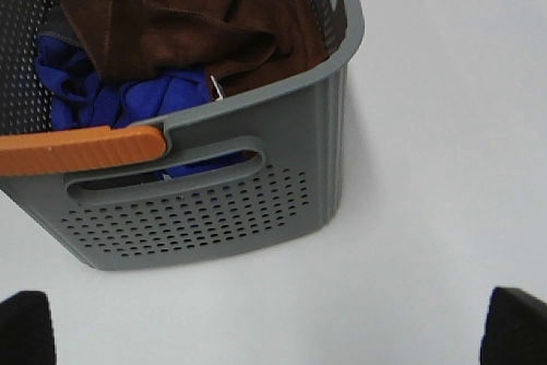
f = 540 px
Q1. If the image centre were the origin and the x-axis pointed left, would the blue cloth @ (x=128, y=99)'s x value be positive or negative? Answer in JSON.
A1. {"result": "positive"}

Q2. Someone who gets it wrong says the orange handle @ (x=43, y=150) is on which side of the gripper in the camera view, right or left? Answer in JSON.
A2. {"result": "right"}

